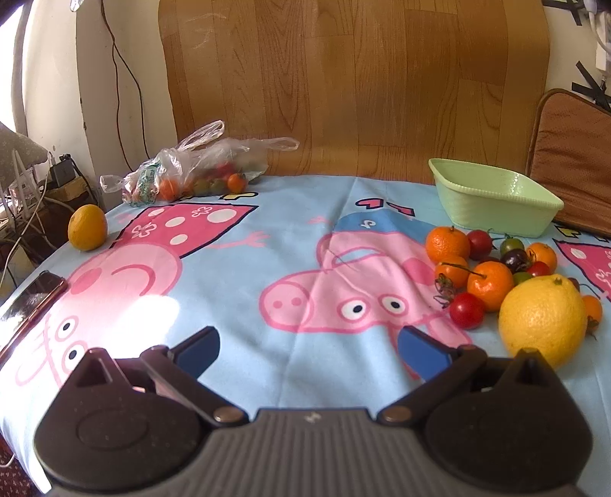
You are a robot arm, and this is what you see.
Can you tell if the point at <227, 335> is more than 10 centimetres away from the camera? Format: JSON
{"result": true}

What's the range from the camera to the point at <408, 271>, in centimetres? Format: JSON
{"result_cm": 23.4}

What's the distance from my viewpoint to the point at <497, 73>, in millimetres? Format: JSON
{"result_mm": 321}

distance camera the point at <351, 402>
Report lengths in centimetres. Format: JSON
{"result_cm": 14.2}

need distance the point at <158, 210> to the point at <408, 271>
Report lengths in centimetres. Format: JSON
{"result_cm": 36.9}

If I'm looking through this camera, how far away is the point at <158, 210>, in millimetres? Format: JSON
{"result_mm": 392}

